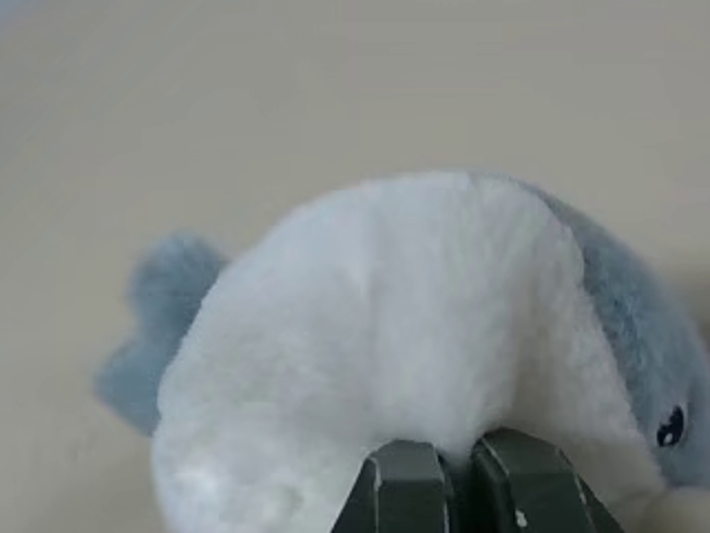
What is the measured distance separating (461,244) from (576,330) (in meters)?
0.018

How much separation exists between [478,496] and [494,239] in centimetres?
3.1

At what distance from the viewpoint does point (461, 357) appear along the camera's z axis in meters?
0.096

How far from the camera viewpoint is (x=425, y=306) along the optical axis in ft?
0.327

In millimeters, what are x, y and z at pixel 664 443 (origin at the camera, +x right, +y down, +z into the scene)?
(40, 23, 112)

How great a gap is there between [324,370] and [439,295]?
0.055 ft

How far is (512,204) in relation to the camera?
10.8 centimetres

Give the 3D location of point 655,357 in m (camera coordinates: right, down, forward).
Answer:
(0.039, 0.012, 0.113)

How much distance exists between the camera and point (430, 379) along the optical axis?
0.316 ft

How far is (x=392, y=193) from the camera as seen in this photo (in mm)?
109

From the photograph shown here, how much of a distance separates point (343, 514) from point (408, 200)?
0.044 meters

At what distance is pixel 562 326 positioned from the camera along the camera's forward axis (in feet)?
0.341

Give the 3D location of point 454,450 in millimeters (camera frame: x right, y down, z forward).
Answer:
(11, 20, 93)

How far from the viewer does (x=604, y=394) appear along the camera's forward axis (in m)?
0.104

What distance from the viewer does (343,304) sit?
0.105 m

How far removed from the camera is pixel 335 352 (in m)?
0.104
